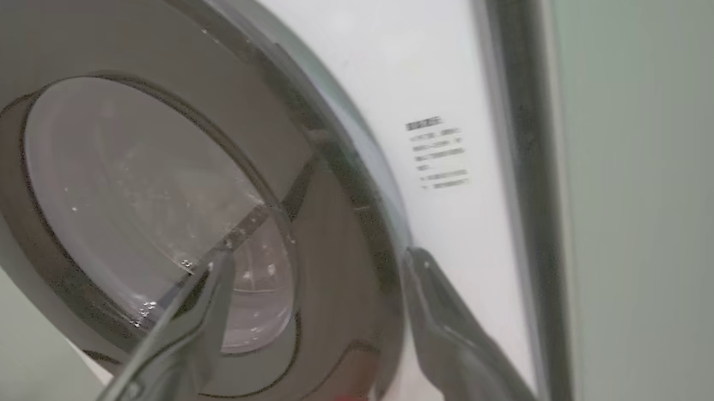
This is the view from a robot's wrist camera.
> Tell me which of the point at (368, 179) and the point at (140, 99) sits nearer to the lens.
point at (368, 179)
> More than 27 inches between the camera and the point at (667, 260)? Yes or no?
No
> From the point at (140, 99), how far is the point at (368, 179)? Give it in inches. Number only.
7.5
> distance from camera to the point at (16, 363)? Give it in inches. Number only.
28.6
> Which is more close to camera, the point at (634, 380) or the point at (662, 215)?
point at (662, 215)
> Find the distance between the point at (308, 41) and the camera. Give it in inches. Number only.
10.0
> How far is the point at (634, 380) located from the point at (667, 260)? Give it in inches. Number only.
4.5
